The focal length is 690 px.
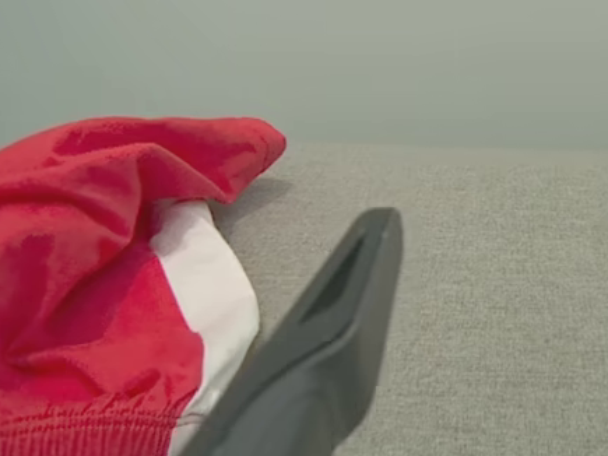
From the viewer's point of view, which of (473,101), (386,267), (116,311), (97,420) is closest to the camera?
(386,267)

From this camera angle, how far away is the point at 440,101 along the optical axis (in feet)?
2.452

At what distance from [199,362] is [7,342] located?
0.223 feet

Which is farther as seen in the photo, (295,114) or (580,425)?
(295,114)

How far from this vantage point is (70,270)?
0.953 ft

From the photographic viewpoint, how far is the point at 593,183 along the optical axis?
38.9 centimetres

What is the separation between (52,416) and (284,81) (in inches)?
23.42

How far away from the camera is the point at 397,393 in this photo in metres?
0.269

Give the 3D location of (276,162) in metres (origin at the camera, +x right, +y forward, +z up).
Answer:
(-0.016, 0.466, 0.043)

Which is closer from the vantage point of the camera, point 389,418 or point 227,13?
point 389,418

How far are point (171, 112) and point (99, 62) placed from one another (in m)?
0.090

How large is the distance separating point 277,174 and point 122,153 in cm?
15.0

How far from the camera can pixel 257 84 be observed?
31.42 inches

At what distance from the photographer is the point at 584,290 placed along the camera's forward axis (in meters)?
0.300

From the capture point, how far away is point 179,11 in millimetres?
780

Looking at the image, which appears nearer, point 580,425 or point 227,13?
point 580,425

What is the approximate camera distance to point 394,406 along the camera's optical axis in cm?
26.4

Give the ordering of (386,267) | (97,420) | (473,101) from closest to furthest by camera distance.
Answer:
(386,267) < (97,420) < (473,101)

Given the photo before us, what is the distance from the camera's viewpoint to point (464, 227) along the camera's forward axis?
1.181 feet

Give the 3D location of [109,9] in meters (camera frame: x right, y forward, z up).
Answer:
(-0.200, 0.800, 0.235)

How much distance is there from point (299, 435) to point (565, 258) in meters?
0.281

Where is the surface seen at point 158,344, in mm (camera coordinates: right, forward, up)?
(-50, 276, -42)
